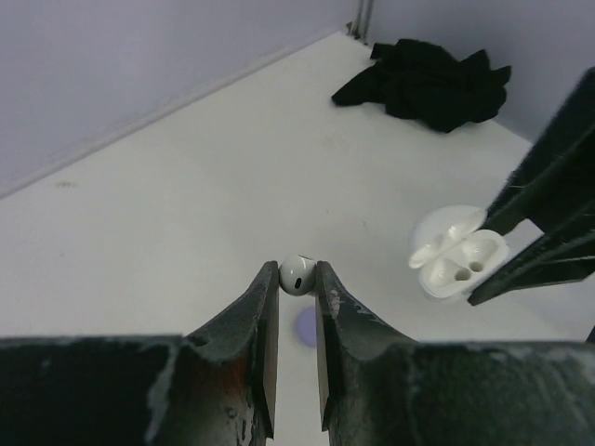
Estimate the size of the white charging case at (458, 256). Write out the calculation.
Physical size ≈ 4.1 cm
Endpoints: (430, 214), (477, 285)
Size in the image = √((477 - 430)² + (285 - 214)²) = 85 px
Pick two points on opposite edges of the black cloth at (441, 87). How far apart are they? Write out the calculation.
Physical size ≈ 26.9 cm
Endpoints: (357, 75), (506, 97)
Size in the image = √((506 - 357)² + (97 - 75)²) = 151 px
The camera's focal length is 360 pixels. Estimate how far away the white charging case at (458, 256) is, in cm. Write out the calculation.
Depth = focal length × physical size / size in the image = 360 × 4.1 / 85 = 17.4 cm
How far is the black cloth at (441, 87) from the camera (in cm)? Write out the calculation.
Depth = focal length × physical size / size in the image = 360 × 26.9 / 151 = 64.1 cm
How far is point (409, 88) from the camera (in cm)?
62.3
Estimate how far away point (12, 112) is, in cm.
47.3
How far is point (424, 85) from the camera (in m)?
0.622
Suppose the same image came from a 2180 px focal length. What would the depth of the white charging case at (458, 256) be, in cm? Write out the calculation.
Depth = focal length × physical size / size in the image = 2180 × 4.1 / 85 = 105.2 cm
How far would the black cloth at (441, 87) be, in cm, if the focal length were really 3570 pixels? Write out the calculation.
Depth = focal length × physical size / size in the image = 3570 × 26.9 / 151 = 636.0 cm
